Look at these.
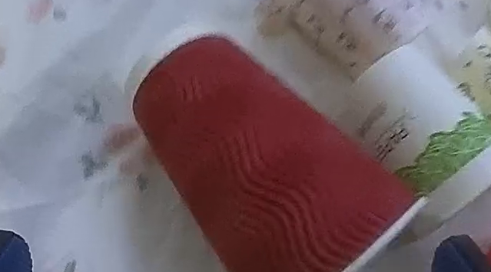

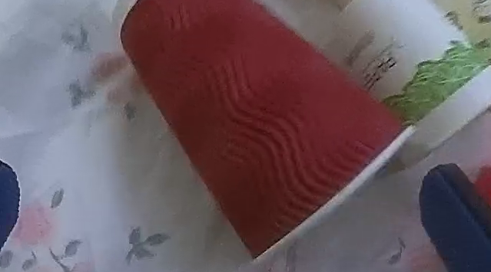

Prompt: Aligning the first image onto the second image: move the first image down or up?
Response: Up

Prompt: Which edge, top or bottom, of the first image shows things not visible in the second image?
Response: Top

